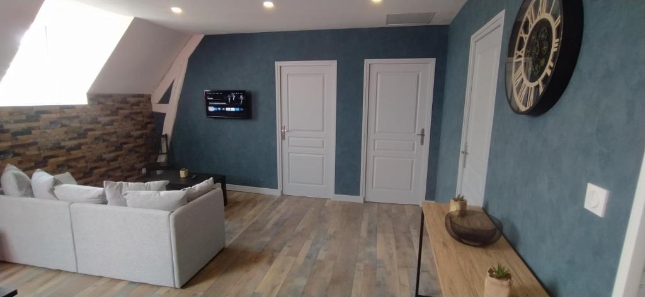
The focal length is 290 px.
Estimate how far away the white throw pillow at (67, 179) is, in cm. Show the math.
Edges: (54, 175), (77, 184)
Physical size ≈ 26.5 cm
Size in the image = √((77 - 54)² + (184 - 175)²) = 25 px
Depth = focal length × physical size / size in the image = 290 × 26.5 / 25 = 307.4 cm
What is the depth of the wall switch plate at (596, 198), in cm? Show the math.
Edges: (598, 186), (593, 213)
Physical size ≈ 9.5 cm
Size in the image = √((598 - 593)² + (213 - 186)²) = 27 px
Depth = focal length × physical size / size in the image = 290 × 9.5 / 27 = 102.0 cm
